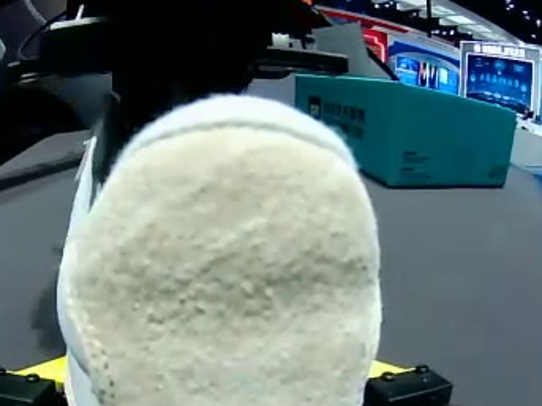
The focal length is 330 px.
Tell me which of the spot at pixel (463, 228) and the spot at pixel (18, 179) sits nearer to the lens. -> The spot at pixel (463, 228).
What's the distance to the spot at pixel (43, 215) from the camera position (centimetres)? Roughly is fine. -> Approximately 29 centimeters.
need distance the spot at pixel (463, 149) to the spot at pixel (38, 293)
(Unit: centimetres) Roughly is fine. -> Approximately 55 centimeters.
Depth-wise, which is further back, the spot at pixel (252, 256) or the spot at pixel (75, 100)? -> The spot at pixel (75, 100).
